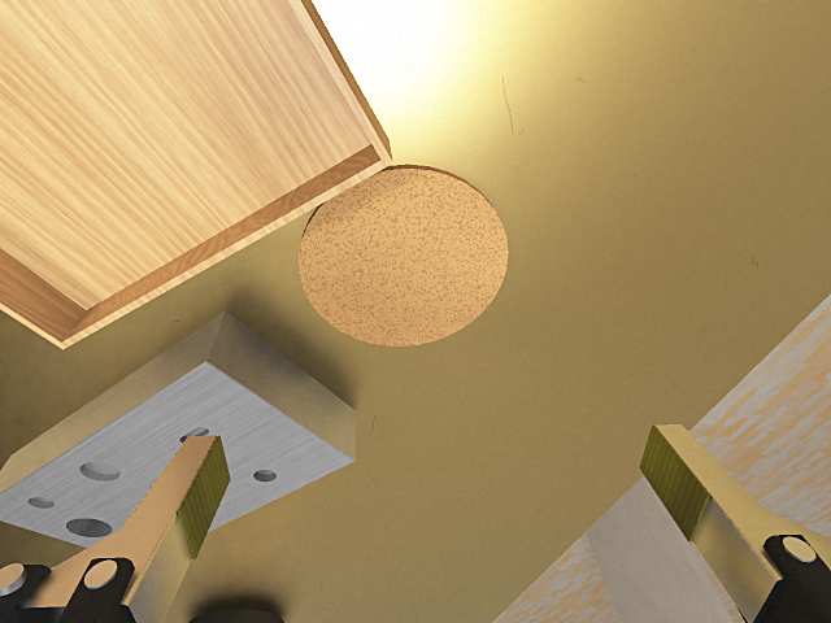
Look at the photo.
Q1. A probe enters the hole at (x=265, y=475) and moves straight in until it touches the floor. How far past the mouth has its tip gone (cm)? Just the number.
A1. 0.4

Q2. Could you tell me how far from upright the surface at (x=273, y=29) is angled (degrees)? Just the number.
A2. 90

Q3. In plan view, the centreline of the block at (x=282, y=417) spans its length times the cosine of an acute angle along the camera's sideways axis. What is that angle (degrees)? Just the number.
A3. 33

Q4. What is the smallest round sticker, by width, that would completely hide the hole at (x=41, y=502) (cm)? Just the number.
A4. 1.1

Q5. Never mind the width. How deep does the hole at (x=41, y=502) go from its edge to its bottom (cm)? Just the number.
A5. 0.3

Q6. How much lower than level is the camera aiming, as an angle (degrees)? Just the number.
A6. 51

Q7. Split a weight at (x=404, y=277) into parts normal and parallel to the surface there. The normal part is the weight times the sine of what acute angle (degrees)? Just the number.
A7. 90

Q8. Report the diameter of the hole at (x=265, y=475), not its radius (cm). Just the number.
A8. 1.1

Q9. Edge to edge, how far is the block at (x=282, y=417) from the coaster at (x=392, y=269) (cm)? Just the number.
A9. 3.2

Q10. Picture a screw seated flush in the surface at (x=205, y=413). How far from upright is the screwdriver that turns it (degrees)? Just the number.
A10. 0

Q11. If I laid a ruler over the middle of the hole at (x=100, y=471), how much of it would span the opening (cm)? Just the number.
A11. 1.6

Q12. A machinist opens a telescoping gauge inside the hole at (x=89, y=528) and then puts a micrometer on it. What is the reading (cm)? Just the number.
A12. 2.1

